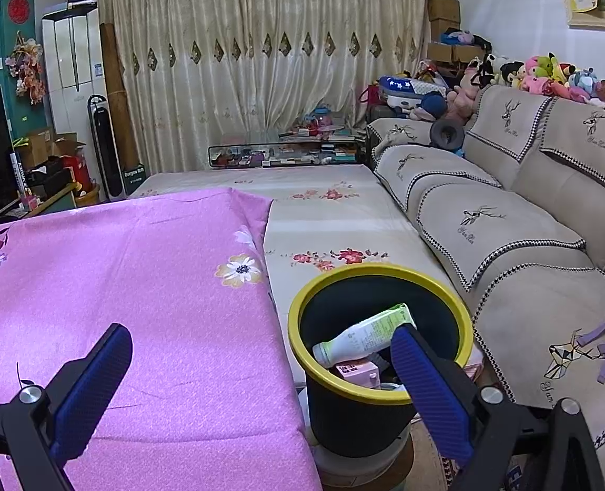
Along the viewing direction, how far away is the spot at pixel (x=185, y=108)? Approx. 257.6 cm
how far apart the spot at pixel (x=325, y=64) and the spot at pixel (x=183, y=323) Approx. 273.3 cm
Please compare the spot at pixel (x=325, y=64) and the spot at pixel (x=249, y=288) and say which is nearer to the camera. The spot at pixel (x=249, y=288)
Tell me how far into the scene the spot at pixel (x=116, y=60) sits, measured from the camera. Approx. 221.8 cm
